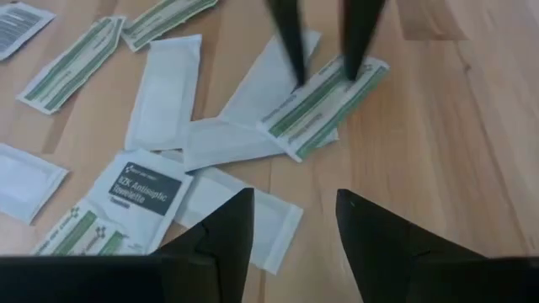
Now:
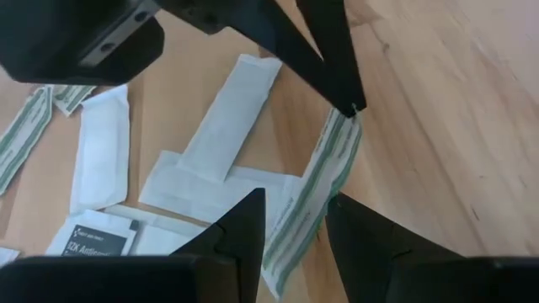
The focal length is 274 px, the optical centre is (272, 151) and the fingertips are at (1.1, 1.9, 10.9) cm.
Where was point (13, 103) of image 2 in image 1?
[77, 24]
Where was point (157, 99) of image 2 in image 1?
[231, 58]
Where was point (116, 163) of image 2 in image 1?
[179, 110]
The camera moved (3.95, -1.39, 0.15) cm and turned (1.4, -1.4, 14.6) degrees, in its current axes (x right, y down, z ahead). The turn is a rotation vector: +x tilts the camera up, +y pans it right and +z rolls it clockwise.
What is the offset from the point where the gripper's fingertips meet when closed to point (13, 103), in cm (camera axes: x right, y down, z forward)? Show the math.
In image 1: (77, 24)
Lens distortion: small
Without the rotation = (77, 24) rotated by (-1.4, 1.4, -14.6) degrees = (64, 85)
Disparity in x = 64 - 13 = 51 px
Pixels from centre = 64 - 272 = -208 px
Depth = (focal length * move right - pixels from centre * move ahead) / disparity = (274 * 3.95 - (-208) * 0.15) / 51 = (1082.3 - (-31.2)) / 51 = 1113.5 / 51 = 21.8 cm
Right of the camera: about -20.9 cm
Down from the camera: about -3.9 cm
Offset = (right, down, depth) - fingertips = (-20.9, -3.9, 21.8) - (1.1, 1.9, 10.9) = (-22.0, -5.8, 10.9) cm
If I closed now, would that point be between the fingertips? no
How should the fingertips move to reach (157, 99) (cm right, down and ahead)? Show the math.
In image 1: (231, 58)
Lens distortion: small
Without the rotation = (231, 58) rotated by (-1.4, 1.4, -14.6) degrees = (217, 78)
Disparity in x = 217 - 157 = 60 px
Pixels from centre = 217 - 272 = -55 px
Depth = (focal length * move right - pixels from centre * move ahead) / disparity = (274 * 3.95 - (-55) * 0.15) / 60 = (1082.3 - (-8.25)) / 60 = 1090.55 / 60 = 18.2 cm
Right of the camera = (x - centre x) * depth / focal length = (157 - 272) * 18.2 / 274 = -7.6 cm
Down from the camera = (y - centre y) * depth / focal length = (99 - 151) * 18.2 / 274 = -3.5 cm
Offset = (right, down, depth) - fingertips = (-7.6, -3.5, 18.2) - (1.1, 1.9, 10.9) = (-8.7, -5.4, 7.3) cm
If I closed now, would that point be between the fingertips? no
